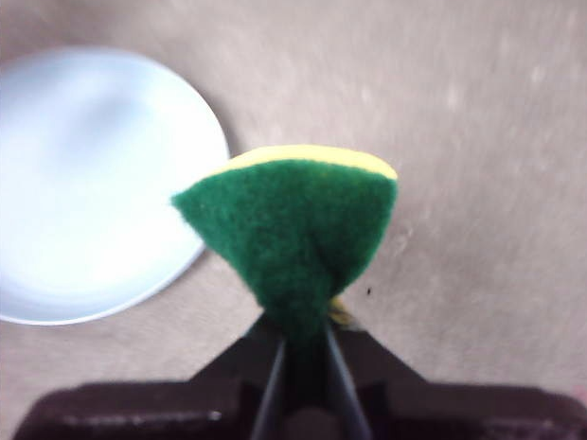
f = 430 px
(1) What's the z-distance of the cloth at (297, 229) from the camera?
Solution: 10.3 centimetres.
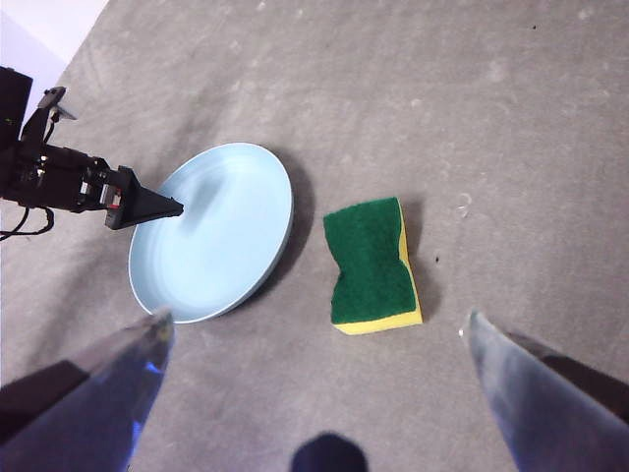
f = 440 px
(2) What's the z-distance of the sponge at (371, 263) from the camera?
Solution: 34.6 centimetres.
